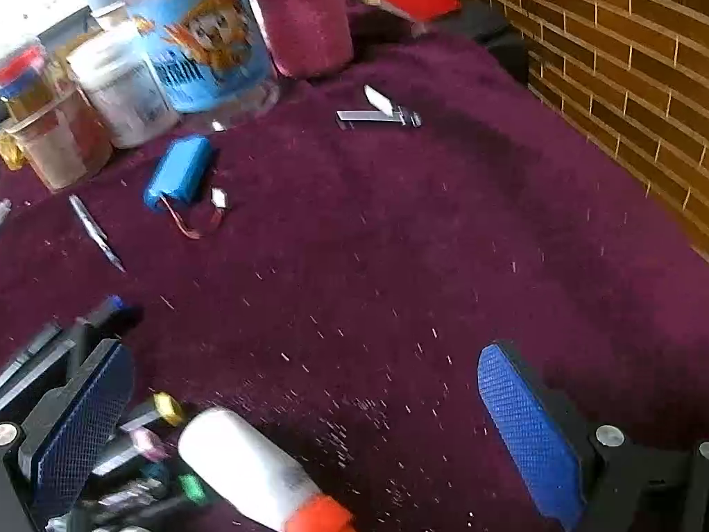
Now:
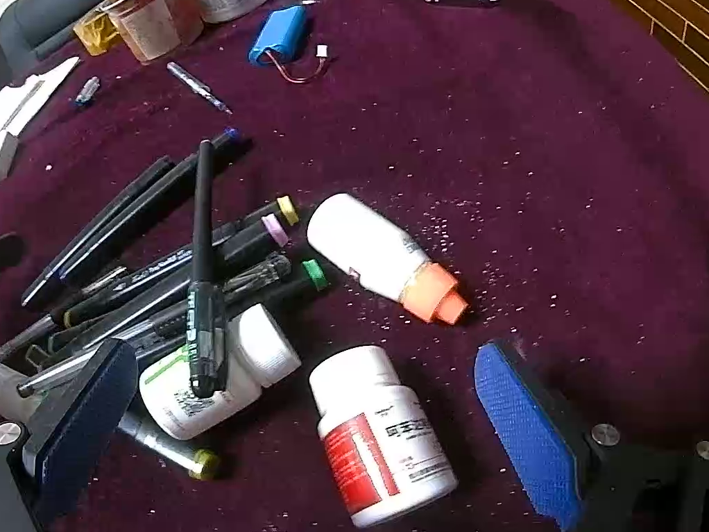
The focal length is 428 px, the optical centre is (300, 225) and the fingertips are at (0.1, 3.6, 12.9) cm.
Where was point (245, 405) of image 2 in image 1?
out of view
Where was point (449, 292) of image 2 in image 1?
[341, 527]
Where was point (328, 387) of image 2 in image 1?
out of view
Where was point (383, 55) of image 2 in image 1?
[291, 200]
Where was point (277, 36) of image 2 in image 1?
[177, 176]
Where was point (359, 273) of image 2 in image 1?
[237, 505]
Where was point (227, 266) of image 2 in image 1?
[101, 482]
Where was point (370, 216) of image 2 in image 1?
[249, 442]
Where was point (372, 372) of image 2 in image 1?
out of view
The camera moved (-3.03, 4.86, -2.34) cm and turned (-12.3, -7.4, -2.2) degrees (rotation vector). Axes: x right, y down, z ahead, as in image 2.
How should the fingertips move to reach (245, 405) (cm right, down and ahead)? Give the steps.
Same point in image 1: out of view, so can't triangulate
Depth ≈ 15.4 cm
Right of the camera ≈ -2.1 cm
Down from the camera ≈ 6.9 cm
Offset = (right, down, depth) − fingertips = (-2.1, 6.9, 15.4) − (0.1, 3.6, 12.9) = (-2.2, 3.3, 2.5) cm
Would the fingertips close on that exact spot? no
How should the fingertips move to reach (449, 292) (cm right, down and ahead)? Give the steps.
Same point in image 1: (341, 527)
Lens distortion: too large to triangulate
Depth ≈ 15.0 cm
Right of the camera ≈ 5.5 cm
Down from the camera ≈ 2.5 cm
Offset = (right, down, depth) − fingertips = (5.5, 2.5, 15.0) − (0.1, 3.6, 12.9) = (5.4, -1.1, 2.1) cm
Would the fingertips close on that exact spot? no
